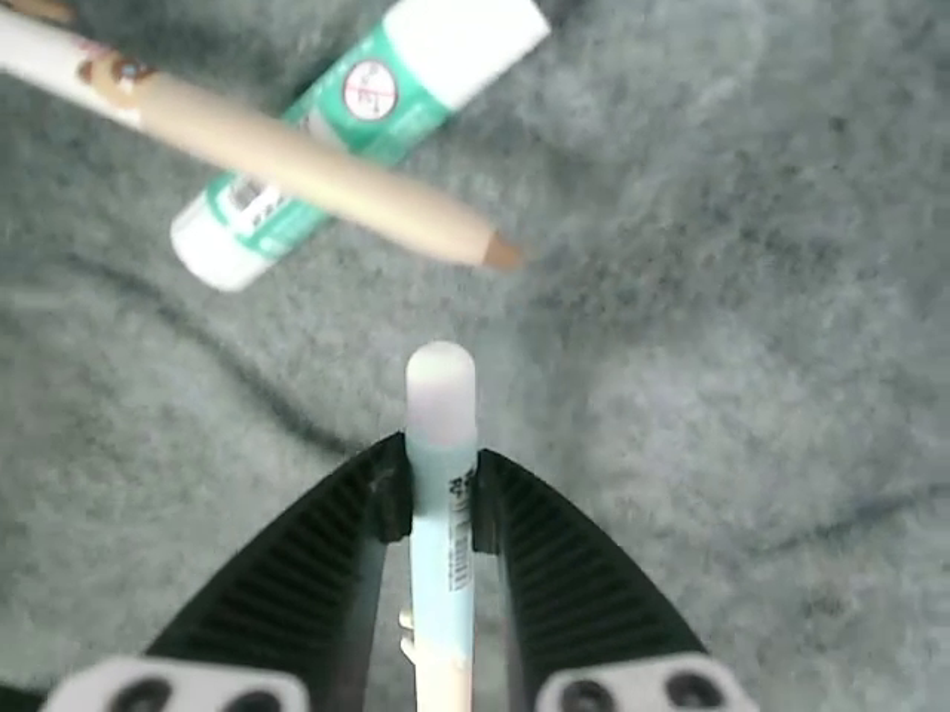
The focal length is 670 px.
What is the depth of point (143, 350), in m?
0.165
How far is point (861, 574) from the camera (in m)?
0.191
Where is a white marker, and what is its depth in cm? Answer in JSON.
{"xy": [440, 371], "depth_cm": 11.8}
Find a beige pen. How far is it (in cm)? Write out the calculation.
Position in the image: (199, 122)
Edge pixels: (243, 172), (267, 116)
Size in pixels = √((267 - 243)² + (172 - 116)²) = 61 px
True size ≈ 1.0 cm
Distance = focal length · true size / size in pixels = 670 · 1.0 / 61 = 11.0 cm
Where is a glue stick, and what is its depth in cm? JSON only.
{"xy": [434, 52], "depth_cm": 11.3}
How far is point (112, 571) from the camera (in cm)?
20.6
